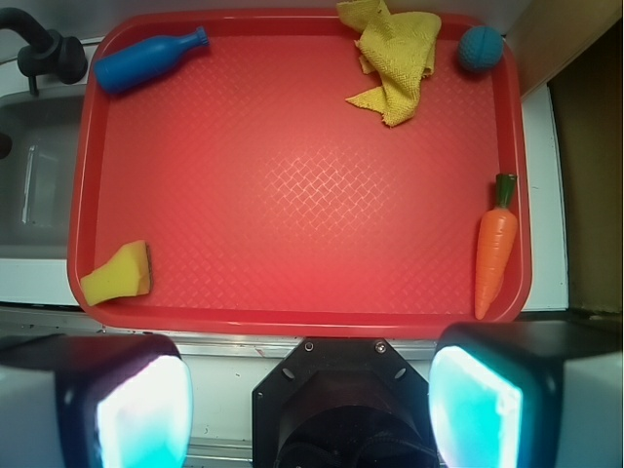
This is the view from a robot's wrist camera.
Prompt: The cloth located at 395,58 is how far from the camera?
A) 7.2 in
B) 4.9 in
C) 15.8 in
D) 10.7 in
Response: D

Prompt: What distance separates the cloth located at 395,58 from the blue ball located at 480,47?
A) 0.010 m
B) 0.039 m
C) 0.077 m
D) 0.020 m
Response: C

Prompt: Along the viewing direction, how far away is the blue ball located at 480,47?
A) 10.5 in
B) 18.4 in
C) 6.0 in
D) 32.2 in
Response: A

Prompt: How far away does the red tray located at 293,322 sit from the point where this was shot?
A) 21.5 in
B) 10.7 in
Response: B

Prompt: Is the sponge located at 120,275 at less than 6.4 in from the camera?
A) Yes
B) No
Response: B

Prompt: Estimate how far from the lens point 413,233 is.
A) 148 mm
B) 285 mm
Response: B

